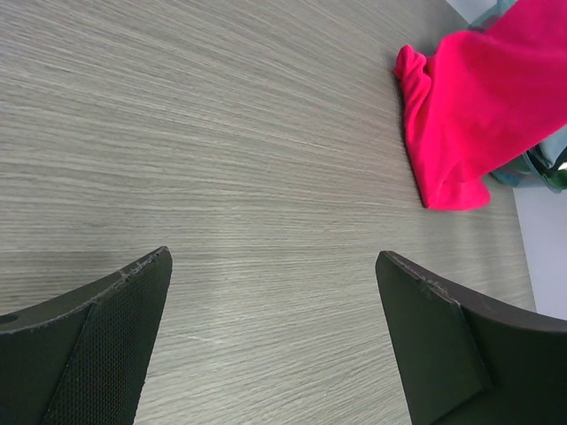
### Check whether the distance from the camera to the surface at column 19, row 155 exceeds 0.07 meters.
Yes.

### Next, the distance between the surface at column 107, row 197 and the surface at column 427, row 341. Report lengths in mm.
181 millimeters

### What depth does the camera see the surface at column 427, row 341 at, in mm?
I'd estimate 100 millimeters.

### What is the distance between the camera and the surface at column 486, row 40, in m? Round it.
Close to 0.50 meters.

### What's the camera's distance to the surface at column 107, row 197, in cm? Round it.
It's 20 centimeters away.

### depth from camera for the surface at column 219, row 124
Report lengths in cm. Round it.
It's about 26 centimeters away.

